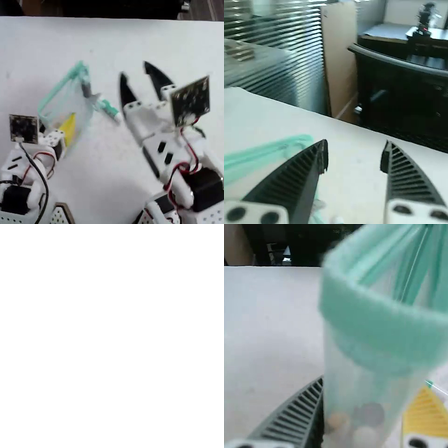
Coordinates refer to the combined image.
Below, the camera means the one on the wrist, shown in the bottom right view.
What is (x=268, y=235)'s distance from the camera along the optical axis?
4.158 feet

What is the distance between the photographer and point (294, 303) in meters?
0.369

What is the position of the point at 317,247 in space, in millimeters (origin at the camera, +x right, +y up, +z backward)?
(-51, 241, -579)

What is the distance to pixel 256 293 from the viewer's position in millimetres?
383

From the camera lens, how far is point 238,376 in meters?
0.266

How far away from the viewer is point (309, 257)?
2.018ft

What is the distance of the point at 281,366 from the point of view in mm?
278

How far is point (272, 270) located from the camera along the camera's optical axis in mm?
436

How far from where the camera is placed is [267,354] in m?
0.290

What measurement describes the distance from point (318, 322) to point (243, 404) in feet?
0.515

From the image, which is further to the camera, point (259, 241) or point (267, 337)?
point (259, 241)

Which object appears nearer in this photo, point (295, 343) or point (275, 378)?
point (275, 378)

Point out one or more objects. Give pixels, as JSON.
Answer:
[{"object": "pouch", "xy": [383, 341]}]

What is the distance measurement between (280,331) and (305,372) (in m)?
0.085

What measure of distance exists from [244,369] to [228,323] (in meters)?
0.096

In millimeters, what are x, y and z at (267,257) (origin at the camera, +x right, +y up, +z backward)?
(-425, 491, -1345)

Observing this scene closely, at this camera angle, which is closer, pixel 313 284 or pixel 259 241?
pixel 313 284
